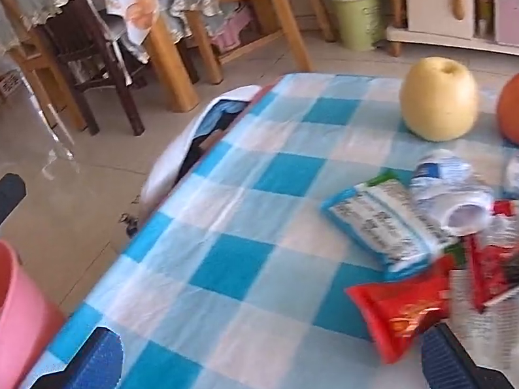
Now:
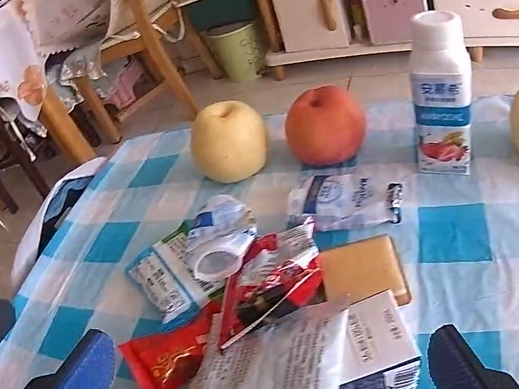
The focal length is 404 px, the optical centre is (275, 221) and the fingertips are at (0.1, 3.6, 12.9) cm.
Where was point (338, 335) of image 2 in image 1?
out of view
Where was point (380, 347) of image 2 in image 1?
out of view
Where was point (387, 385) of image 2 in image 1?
out of view
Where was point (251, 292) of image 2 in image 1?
[509, 253]
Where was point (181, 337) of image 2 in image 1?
[425, 289]
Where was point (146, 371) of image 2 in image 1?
[383, 323]
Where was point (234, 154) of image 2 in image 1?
[456, 112]
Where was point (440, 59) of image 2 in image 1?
out of view
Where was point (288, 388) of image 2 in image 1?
out of view
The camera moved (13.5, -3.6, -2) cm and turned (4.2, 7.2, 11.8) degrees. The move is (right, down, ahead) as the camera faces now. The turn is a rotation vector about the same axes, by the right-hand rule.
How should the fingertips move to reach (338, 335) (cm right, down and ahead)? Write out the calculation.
In image 1: out of view, so can't triangulate
Depth ~ 22.0 cm
Right of the camera ~ 3.6 cm
Down from the camera ~ 6.4 cm
Offset = (right, down, depth) - fingertips = (3.6, 6.4, 22.0) - (0.1, 3.6, 12.9) = (3.5, 2.8, 9.1) cm
Between the fingers? no
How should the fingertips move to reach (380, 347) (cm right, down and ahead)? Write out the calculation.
In image 1: out of view, so can't triangulate
Depth ~ 21.2 cm
Right of the camera ~ 5.9 cm
Down from the camera ~ 7.0 cm
Offset = (right, down, depth) - fingertips = (5.9, 7.0, 21.2) - (0.1, 3.6, 12.9) = (5.8, 3.4, 8.3) cm
Between the fingers? no
